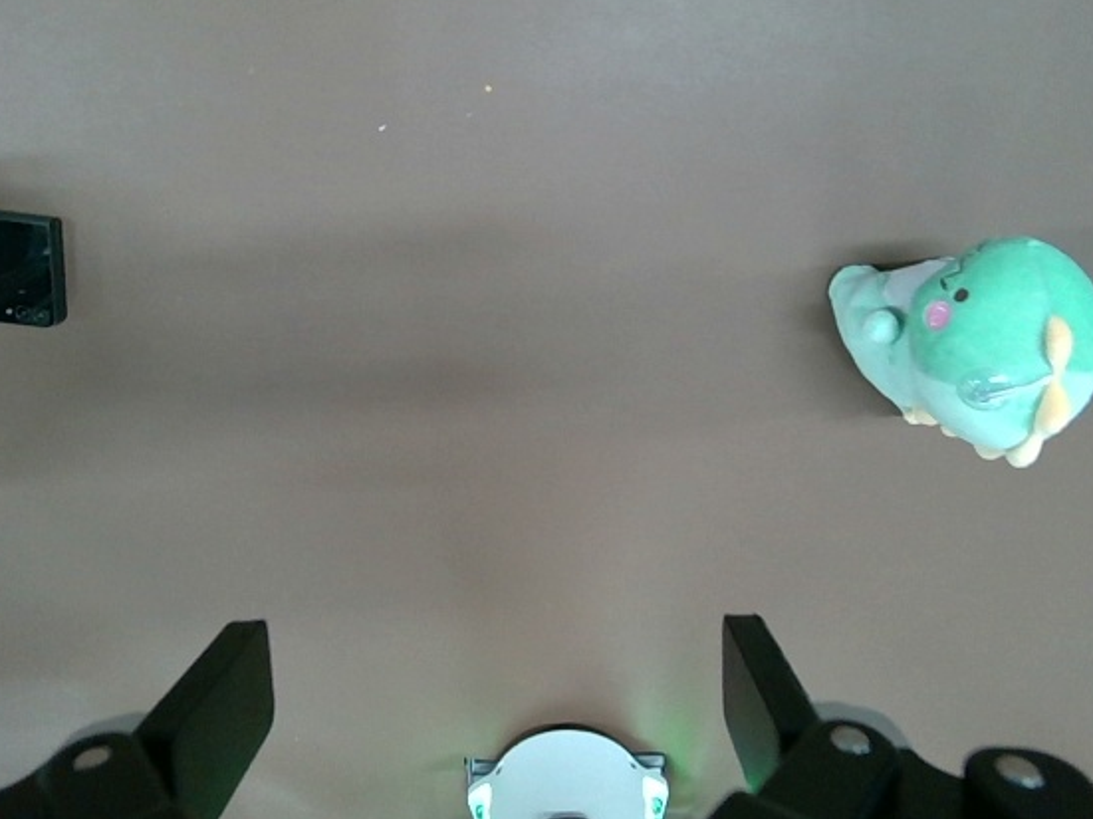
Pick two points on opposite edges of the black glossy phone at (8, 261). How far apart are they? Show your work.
True size ≈ 8.2 cm
Edges: (6, 212), (12, 321)
Apparent size = √((12 - 6)² + (321 - 212)²) = 109 px
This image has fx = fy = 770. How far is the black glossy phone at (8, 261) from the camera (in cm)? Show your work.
Distance = focal length · true size / apparent size = 770 · 8.2 / 109 = 57.9 cm
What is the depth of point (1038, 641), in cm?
67.8
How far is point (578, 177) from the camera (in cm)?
56.0
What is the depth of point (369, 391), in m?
0.61
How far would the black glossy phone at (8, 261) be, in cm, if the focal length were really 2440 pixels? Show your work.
Distance = focal length · true size / apparent size = 2440 · 8.2 / 109 = 183.6 cm
